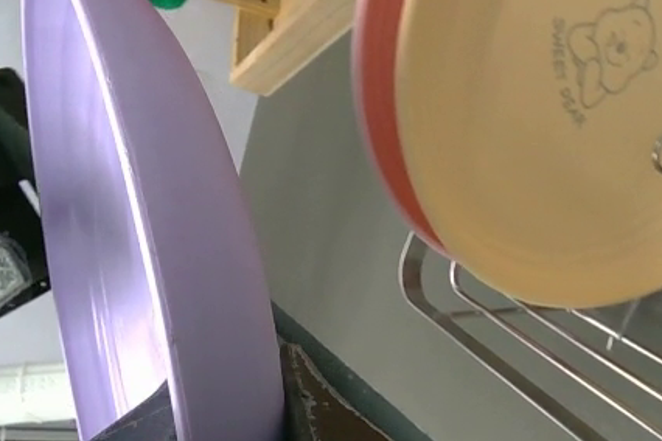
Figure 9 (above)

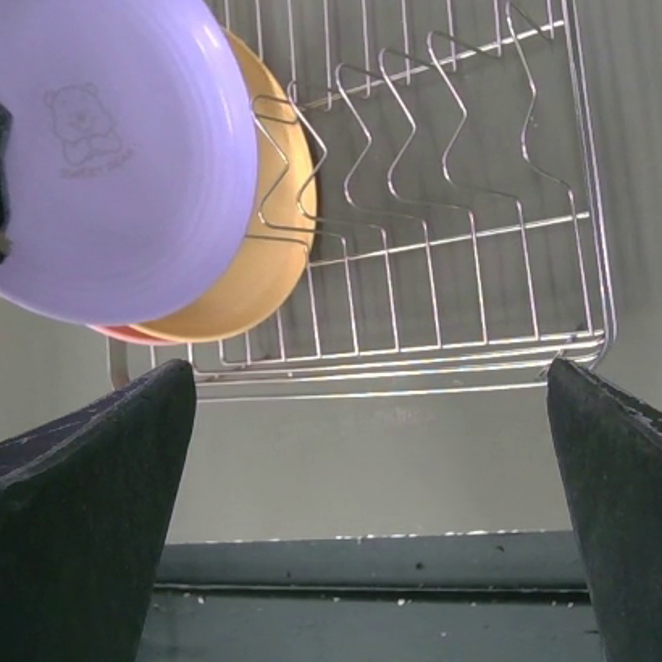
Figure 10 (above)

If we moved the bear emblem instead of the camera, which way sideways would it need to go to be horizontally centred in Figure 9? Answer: left
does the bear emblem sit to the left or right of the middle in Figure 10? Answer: left
